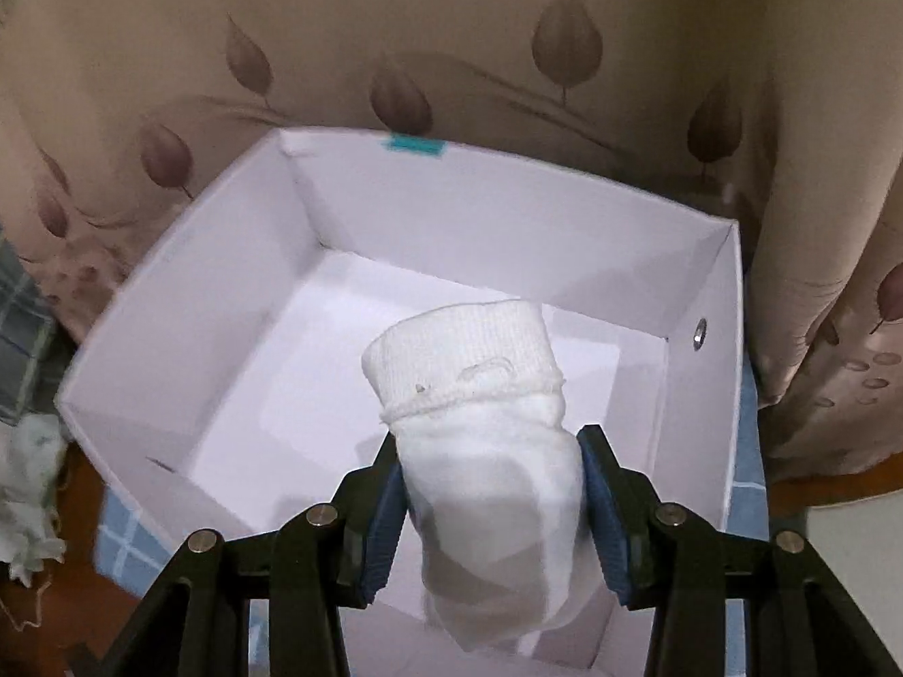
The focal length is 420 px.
[request] Give me the depth of the white garment near (466,382). [cm] Format: JSON
[reply] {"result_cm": 10.7}
[request] I need the width of the white garment near (466,382). [cm] Format: JSON
[reply] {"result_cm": 4.7}
